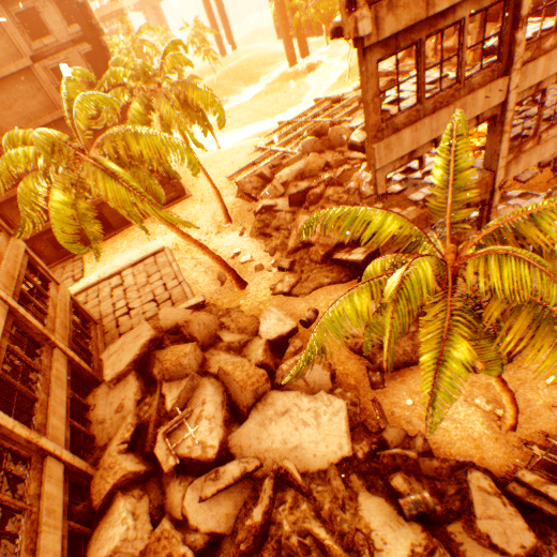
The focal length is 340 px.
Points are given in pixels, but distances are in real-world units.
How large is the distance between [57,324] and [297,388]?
10655mm

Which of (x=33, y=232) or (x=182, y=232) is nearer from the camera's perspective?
(x=182, y=232)

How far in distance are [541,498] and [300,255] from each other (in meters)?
13.2

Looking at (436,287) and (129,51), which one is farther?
(129,51)

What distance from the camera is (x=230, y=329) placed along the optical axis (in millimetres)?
15513

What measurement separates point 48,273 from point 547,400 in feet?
68.0

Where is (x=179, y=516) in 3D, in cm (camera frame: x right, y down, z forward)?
(-282, 678, 914)

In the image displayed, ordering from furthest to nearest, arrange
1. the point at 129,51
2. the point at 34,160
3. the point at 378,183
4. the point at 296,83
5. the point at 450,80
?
the point at 296,83 → the point at 129,51 → the point at 34,160 → the point at 450,80 → the point at 378,183

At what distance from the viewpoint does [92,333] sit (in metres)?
17.6

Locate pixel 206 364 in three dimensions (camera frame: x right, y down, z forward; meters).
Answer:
(-2.87, 3.44, 13.22)

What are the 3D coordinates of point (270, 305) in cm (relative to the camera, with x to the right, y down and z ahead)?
(-41, 139, 1659)

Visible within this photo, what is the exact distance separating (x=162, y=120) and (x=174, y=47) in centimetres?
459

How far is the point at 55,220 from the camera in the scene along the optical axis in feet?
42.7

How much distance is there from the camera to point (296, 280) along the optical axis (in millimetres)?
16854

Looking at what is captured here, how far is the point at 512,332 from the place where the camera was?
560 cm

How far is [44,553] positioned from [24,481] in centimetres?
242

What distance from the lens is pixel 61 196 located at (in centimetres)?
1307

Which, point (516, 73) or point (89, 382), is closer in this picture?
point (516, 73)

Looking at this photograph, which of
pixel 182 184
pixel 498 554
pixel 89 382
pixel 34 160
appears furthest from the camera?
pixel 182 184

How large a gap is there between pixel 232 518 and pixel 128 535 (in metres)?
2.81

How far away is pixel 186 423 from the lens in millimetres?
10778

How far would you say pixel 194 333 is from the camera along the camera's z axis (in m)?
14.1

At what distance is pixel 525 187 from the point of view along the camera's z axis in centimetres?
1700
